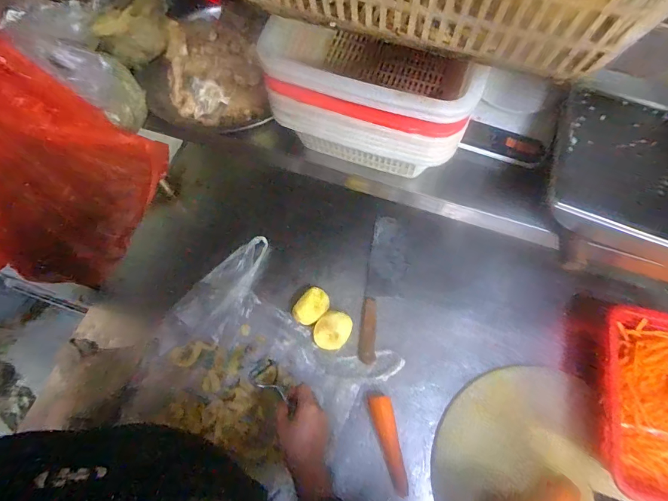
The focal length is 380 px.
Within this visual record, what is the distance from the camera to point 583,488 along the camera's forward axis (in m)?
0.609

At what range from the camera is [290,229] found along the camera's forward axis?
30.44 inches

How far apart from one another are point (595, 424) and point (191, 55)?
0.845 meters

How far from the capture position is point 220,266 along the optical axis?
2.410 ft

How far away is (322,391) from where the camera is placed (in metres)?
0.679

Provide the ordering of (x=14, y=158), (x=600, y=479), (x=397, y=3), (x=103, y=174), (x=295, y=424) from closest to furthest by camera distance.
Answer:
(x=397, y=3) → (x=14, y=158) → (x=103, y=174) → (x=295, y=424) → (x=600, y=479)

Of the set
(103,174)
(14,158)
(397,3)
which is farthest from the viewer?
(103,174)

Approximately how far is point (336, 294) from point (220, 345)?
0.771 ft

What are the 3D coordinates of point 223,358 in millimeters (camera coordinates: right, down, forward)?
(-199, 195, 693)

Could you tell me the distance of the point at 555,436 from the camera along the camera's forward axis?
0.660 metres

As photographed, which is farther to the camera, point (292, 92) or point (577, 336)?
point (577, 336)

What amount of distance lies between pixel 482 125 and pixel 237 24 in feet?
1.211

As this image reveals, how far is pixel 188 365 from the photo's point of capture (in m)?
0.681

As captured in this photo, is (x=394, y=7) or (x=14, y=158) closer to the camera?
(x=394, y=7)

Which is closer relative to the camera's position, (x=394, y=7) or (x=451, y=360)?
(x=394, y=7)

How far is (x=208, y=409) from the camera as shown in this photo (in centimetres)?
65.9

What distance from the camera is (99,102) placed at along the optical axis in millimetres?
391

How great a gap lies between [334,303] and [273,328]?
12.4 cm

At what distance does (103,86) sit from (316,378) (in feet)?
1.748

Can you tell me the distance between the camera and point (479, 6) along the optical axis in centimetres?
19.2

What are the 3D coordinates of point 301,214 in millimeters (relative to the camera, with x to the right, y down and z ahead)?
(-65, -73, 780)

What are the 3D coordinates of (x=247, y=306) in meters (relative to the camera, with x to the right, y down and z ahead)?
(-0.162, 0.105, 0.718)

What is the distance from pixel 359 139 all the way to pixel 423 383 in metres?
0.477
